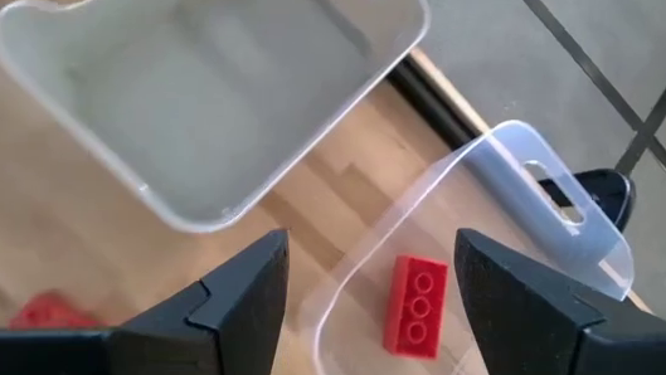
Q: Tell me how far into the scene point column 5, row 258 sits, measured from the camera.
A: Estimated at 8.9 in.
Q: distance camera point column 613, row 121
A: It's roughly 64.6 in from the lens.
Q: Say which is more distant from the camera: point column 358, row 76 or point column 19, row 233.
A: Point column 358, row 76 is more distant.
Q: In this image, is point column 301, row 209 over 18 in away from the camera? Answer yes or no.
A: no
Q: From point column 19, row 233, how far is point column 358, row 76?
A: I get 9.4 in.
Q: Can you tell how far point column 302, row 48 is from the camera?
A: Estimated at 11.8 in.
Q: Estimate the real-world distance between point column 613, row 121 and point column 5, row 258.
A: ~77.5 in
